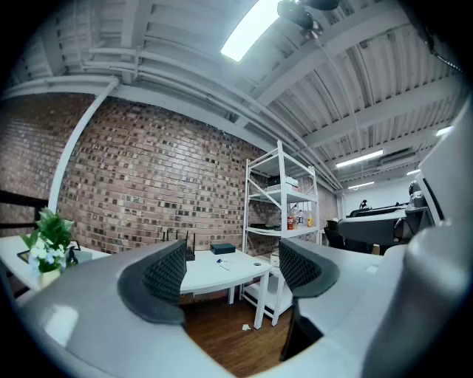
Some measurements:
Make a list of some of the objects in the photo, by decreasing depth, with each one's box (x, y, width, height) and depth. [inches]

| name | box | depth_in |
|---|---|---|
| white metal shelf | [249, 149, 61, 27] | 59.6 |
| white metal shelf | [249, 188, 69, 15] | 46.2 |
| dark green box | [211, 244, 25, 11] | 42.0 |
| white metal shelf | [246, 227, 73, 11] | 41.3 |
| white table | [0, 236, 273, 93] | 23.5 |

